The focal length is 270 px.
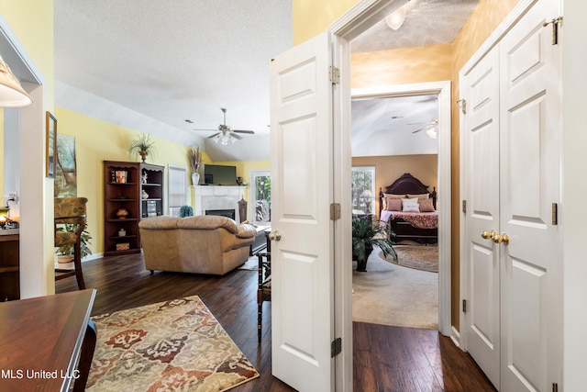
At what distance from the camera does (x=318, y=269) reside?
1.49 m

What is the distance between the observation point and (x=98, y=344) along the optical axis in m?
2.12

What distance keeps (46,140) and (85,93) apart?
10.3 ft

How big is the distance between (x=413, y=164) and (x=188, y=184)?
21.6 ft

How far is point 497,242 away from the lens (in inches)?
60.7

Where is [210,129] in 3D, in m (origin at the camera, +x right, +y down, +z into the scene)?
(-2.07, -1.64, 6.75)

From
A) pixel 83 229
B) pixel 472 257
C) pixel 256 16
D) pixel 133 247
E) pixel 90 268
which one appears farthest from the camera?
pixel 133 247

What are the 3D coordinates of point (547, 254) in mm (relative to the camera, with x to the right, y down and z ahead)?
(1112, 257, 1189)

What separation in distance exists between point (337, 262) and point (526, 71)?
132cm

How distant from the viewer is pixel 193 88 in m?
4.51

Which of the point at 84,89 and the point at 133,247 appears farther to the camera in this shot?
the point at 133,247

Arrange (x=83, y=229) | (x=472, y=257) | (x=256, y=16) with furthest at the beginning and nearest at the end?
(x=83, y=229)
(x=256, y=16)
(x=472, y=257)

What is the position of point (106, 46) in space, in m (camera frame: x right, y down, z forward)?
(-2.17, -1.74, 3.15)

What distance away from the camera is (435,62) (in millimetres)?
2271

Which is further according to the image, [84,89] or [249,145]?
[249,145]

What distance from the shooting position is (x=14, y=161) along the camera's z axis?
123 inches

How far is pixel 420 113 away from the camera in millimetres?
5785

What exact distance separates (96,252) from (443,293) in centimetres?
583

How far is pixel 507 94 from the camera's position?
1447mm

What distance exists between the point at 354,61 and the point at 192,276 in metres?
3.53

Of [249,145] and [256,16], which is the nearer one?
[256,16]

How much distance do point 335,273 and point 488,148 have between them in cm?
119

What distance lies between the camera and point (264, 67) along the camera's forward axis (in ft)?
12.4
